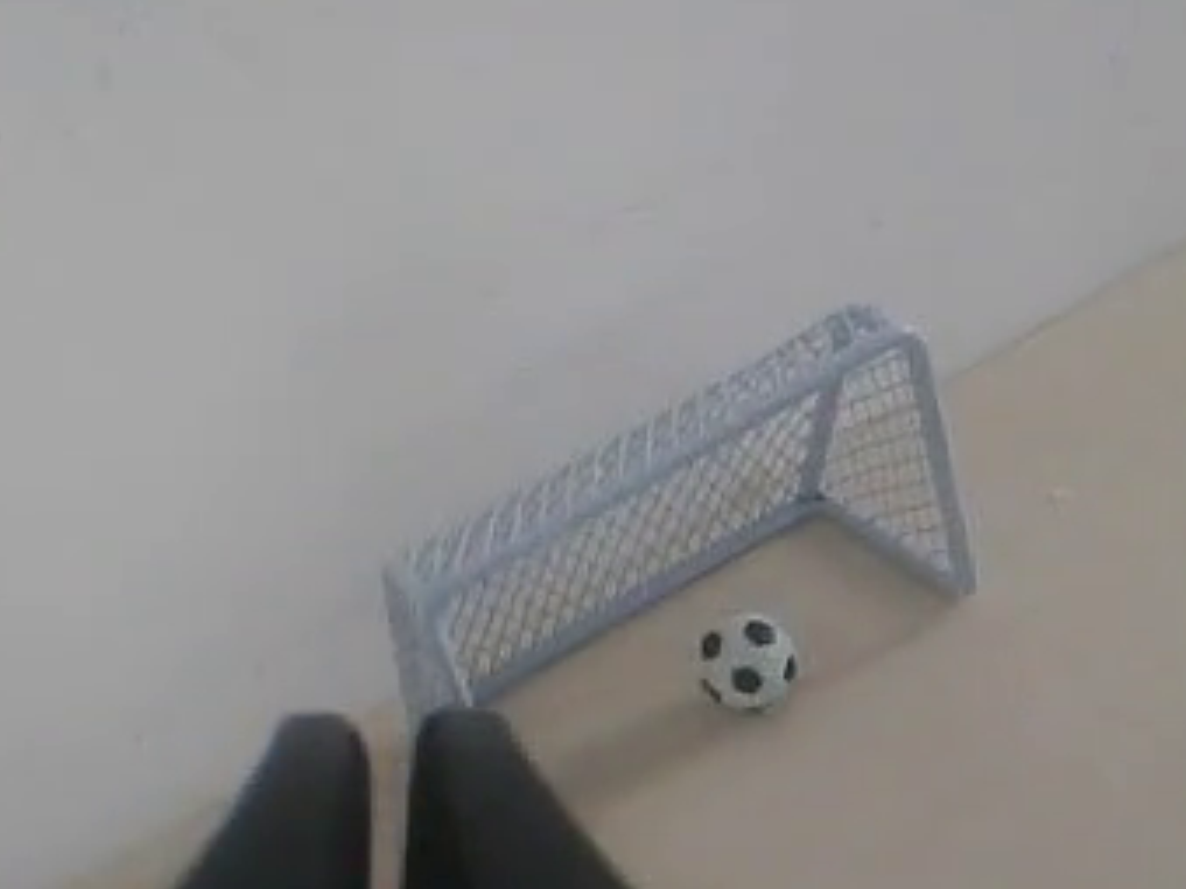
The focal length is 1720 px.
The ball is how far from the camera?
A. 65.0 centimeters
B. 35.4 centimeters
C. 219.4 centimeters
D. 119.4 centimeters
A

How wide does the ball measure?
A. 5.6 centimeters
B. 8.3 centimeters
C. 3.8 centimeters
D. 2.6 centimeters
C

